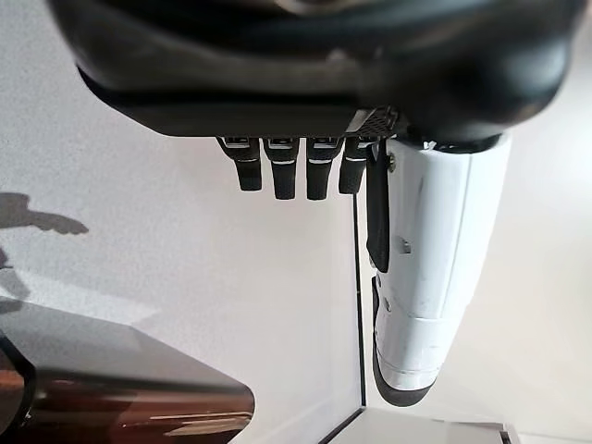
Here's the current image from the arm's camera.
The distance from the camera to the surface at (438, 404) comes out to 1295 millimeters.
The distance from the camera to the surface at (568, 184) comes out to 1134 millimeters.
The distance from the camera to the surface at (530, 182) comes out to 1169 millimeters.
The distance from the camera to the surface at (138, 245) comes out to 654 millimeters.
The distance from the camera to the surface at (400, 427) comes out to 1205 millimeters.
